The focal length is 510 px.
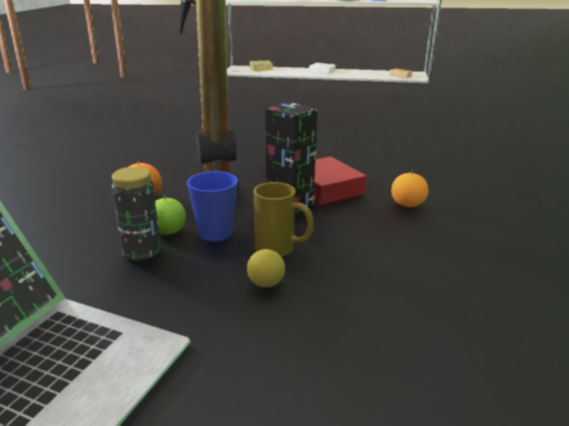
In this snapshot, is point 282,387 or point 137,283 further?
point 137,283

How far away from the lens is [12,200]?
1.03 meters

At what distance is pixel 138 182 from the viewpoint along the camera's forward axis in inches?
30.28

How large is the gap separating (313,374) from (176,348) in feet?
0.56

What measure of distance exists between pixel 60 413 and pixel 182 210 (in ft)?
1.40

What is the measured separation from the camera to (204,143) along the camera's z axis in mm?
1001

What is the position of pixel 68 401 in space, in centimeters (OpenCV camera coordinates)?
(-23.7, 20.8, 55.1)

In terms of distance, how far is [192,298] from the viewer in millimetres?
742

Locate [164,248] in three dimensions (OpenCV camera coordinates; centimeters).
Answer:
(-20.8, 6.0, 86.9)

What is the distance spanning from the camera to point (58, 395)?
559mm

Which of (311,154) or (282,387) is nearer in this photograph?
(282,387)

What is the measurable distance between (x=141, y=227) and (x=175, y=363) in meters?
0.26

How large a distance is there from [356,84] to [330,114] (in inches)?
16.97

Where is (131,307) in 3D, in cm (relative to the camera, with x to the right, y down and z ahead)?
(-22.0, 13.5, 72.1)

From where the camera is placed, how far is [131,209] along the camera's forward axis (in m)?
0.78

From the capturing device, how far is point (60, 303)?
2.323ft

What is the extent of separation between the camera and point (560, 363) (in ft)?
2.09

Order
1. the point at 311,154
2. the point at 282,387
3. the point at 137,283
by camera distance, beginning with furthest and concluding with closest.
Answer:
the point at 311,154 > the point at 137,283 > the point at 282,387

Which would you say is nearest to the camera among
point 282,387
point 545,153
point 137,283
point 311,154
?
point 282,387

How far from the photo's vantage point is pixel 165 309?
0.72 meters

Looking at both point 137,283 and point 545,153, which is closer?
point 137,283

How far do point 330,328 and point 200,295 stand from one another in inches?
7.85

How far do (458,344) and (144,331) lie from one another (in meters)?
0.41
